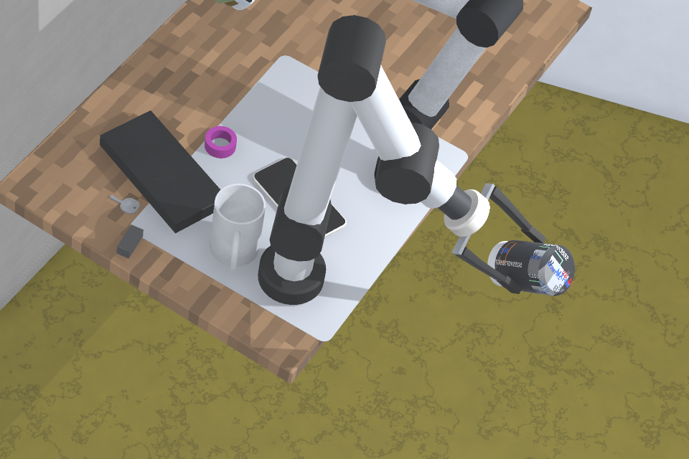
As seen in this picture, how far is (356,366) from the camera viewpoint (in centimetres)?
370.9

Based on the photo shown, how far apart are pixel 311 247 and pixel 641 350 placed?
1328 mm

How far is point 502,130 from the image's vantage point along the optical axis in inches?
162.20

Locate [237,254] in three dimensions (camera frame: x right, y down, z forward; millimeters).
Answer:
(-153, 37, 2737)

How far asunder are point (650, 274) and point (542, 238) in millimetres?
1301

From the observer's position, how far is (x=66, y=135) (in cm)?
291.8

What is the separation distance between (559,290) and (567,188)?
1419mm

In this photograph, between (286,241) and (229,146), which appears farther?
(229,146)

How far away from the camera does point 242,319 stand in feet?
9.046

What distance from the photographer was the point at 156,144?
289.7cm

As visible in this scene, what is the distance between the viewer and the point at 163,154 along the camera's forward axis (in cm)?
288.7

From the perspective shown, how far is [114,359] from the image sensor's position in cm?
364.8

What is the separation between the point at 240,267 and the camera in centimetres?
281.1

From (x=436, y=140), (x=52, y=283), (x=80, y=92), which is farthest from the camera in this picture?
(x=52, y=283)

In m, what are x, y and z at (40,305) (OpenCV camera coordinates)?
(-0.589, 0.148, 3.699)

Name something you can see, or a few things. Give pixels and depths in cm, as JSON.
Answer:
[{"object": "key", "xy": [127, 204], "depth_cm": 285.0}]

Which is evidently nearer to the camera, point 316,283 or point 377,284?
point 316,283

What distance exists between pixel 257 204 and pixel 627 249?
1384 millimetres
